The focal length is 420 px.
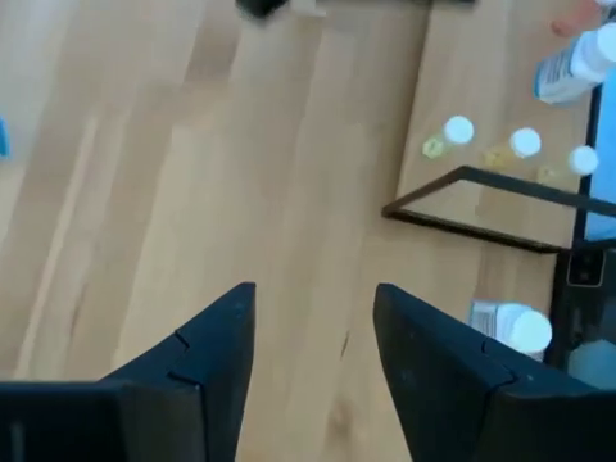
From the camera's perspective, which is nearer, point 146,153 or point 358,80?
point 146,153

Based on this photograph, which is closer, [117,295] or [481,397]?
[481,397]

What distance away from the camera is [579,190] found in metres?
0.503

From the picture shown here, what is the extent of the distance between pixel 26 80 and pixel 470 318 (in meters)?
0.562

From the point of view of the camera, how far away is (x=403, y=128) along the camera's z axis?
502 mm

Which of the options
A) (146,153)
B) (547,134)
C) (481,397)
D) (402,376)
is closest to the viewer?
(481,397)

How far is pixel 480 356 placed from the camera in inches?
2.77

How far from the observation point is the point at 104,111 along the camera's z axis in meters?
0.444

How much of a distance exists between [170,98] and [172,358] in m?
0.449

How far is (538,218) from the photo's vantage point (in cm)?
46.6

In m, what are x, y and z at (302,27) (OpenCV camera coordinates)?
(-0.008, -0.242, 0.496)

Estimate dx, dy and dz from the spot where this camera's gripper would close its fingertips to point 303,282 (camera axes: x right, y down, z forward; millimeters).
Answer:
(-8, 37, 348)

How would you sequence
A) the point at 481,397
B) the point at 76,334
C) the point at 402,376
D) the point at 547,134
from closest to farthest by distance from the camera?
the point at 481,397 < the point at 402,376 < the point at 76,334 < the point at 547,134

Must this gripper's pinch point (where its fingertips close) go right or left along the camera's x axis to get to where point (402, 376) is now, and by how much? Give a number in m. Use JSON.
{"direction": "right", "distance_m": 0.018}

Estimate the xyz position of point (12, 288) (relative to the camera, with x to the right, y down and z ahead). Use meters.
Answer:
(-0.306, 0.059, 0.404)

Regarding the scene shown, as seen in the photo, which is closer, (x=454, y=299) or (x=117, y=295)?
(x=117, y=295)

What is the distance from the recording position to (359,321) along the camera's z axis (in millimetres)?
462

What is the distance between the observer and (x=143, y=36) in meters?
0.459

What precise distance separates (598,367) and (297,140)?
43.1 centimetres

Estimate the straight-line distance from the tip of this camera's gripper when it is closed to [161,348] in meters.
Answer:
0.050

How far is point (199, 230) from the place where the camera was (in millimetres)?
446

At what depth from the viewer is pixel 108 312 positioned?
418 mm

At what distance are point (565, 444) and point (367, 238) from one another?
432 mm

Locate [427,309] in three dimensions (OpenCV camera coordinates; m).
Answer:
(0.025, 0.017, 0.091)

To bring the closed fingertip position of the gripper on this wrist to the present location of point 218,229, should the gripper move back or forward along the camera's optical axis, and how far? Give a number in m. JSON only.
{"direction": "forward", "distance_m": 0.340}

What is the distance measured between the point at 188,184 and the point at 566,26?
0.460 m

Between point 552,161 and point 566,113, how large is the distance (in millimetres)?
60
